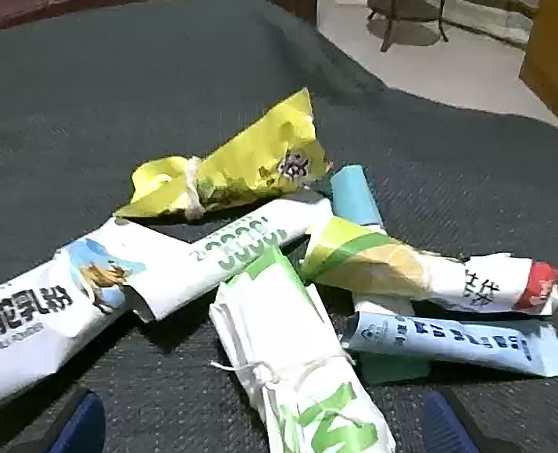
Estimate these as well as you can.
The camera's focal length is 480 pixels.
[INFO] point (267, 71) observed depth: 34.5 centimeters
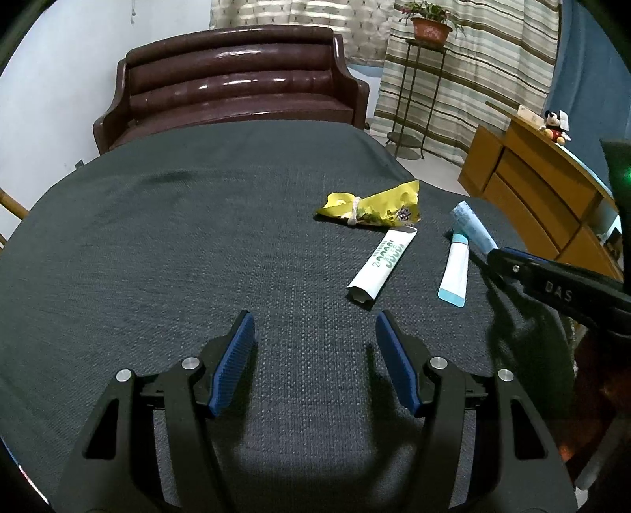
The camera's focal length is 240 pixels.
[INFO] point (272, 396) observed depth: 11.2 centimeters
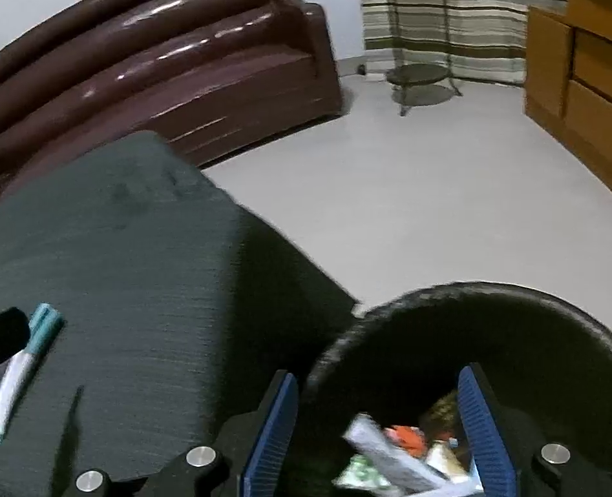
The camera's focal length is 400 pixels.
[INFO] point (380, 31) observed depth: 181.7 centimeters
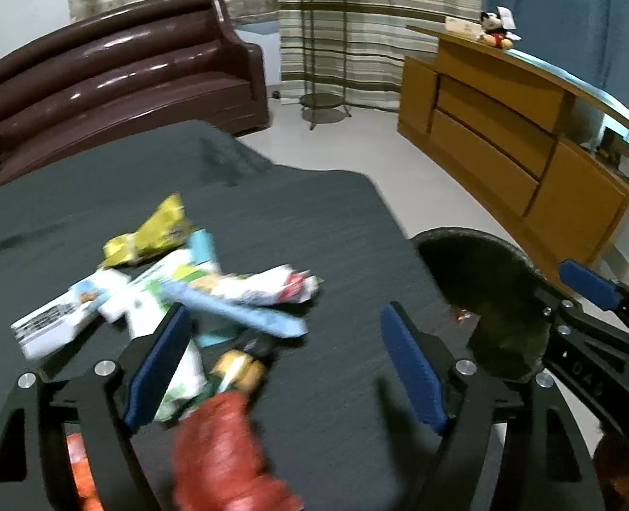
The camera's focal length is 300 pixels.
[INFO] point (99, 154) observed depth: 37.5 centimeters
